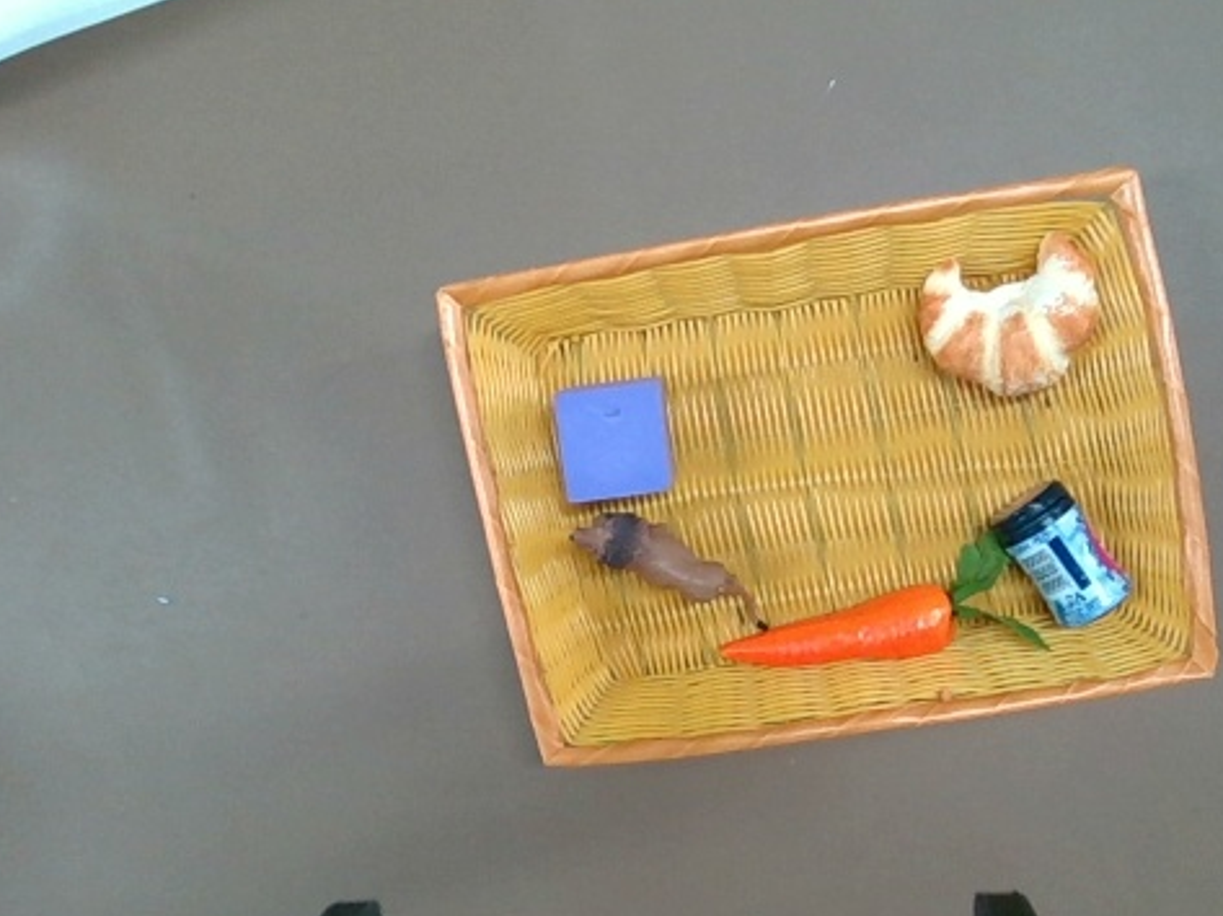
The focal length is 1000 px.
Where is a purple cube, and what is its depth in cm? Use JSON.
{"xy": [608, 425], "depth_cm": 56.1}
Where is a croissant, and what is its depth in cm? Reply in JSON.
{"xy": [1007, 337], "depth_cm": 55.9}
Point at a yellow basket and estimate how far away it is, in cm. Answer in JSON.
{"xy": [839, 467], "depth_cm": 62.3}
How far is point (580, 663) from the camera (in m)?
0.61
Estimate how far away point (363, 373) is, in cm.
63.6
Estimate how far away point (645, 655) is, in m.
0.64
